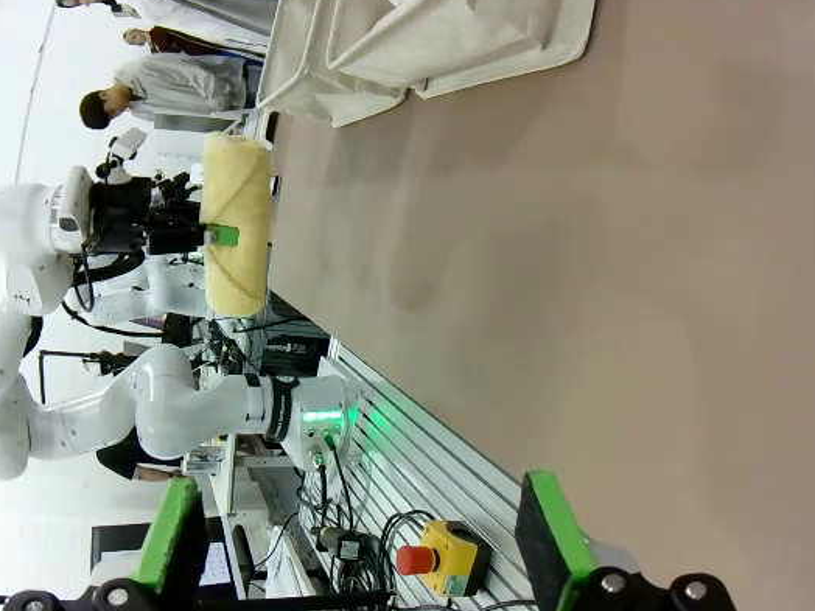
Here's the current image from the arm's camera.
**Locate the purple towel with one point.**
Not visible.

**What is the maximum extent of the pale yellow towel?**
21.2 centimetres.

